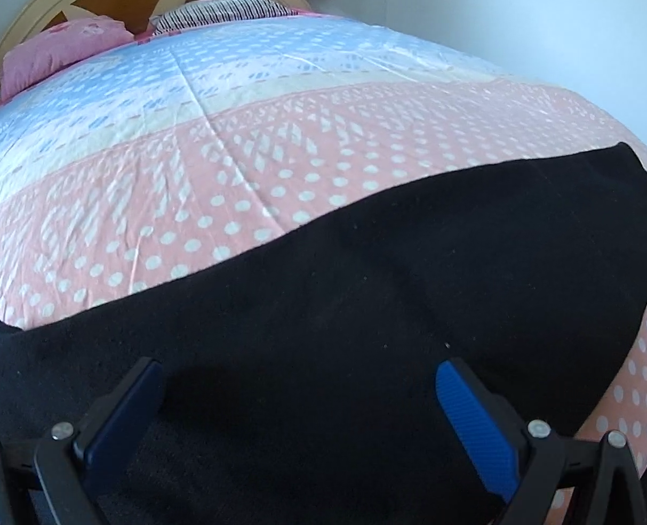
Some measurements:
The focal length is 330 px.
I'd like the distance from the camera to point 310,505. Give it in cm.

About 8.1 centimetres.

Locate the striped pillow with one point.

213,10

